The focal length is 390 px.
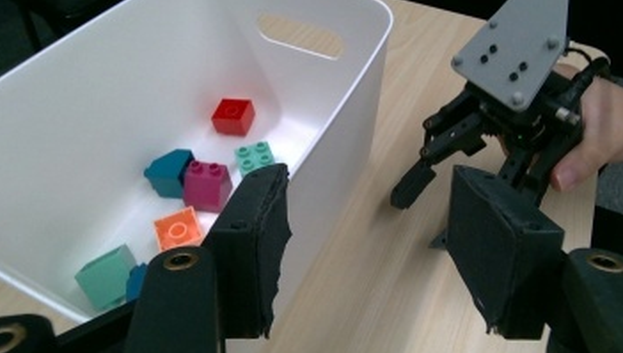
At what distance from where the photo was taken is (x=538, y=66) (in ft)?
0.628

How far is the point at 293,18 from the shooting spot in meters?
0.317

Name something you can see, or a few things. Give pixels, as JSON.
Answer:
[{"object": "table", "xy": [423, 204]}]

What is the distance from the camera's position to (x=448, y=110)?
275 mm

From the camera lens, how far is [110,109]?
0.971 ft

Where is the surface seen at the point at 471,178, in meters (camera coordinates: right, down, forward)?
(0.039, 0.000, 0.091)

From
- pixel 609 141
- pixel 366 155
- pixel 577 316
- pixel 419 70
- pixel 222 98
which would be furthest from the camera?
pixel 419 70

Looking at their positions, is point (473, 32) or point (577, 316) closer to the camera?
point (577, 316)

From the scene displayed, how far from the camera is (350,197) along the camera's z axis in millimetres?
345

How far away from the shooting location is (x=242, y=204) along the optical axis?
0.084 meters

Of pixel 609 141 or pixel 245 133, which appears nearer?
pixel 609 141

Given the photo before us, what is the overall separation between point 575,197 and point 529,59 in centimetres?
20.1

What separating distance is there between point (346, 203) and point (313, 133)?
0.285 feet

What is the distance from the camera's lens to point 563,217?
321 mm

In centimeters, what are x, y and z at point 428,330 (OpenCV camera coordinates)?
(8.5, 11.2, 27.2)

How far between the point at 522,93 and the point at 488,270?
149 mm

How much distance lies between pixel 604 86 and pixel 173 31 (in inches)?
12.73

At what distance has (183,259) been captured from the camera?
0.072 meters
